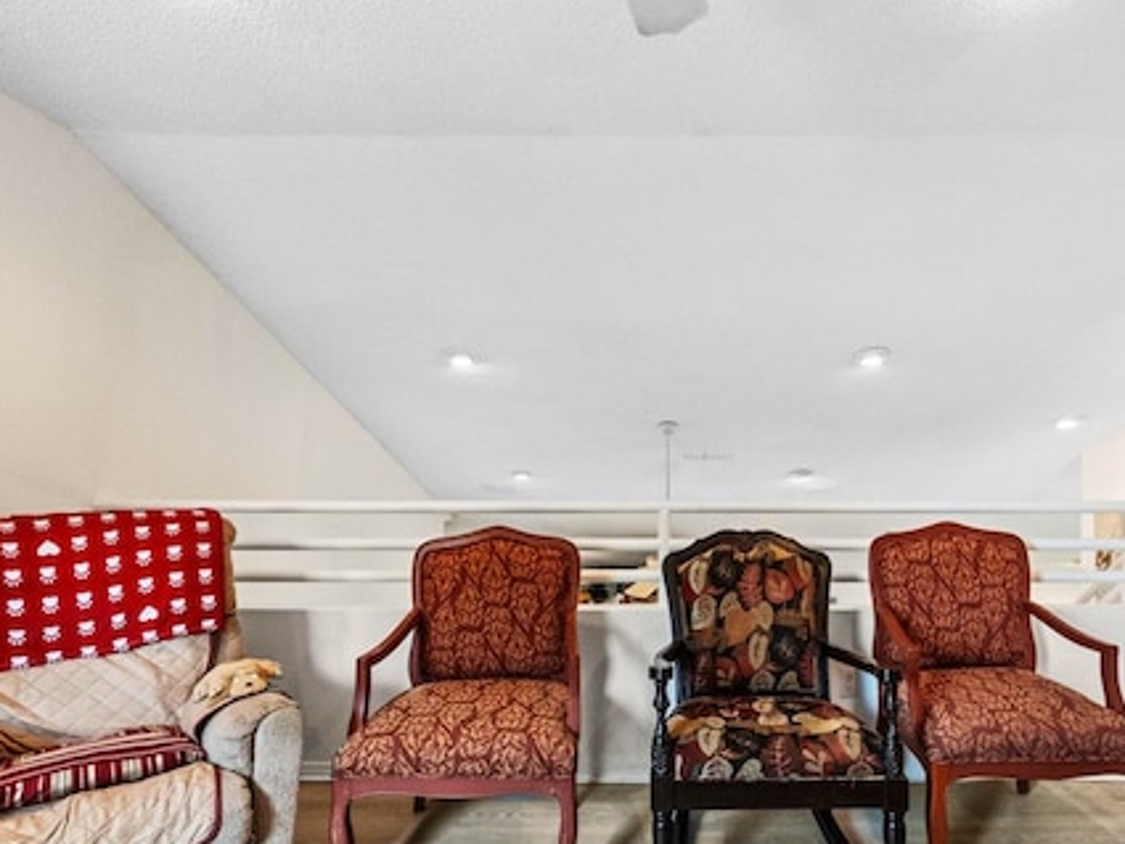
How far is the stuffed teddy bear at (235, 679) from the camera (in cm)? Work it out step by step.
Edge pixels: (190, 692), (282, 671)
Actual size ~ 25.3 cm
Size in pixels = sqrt((282 - 190)**2 + (692 - 671)**2) = 94 px
Focal length ~ 760 px
Distance from the camera = focal length * actual size / size in pixels = 760 * 25.3 / 94 = 204.6 cm
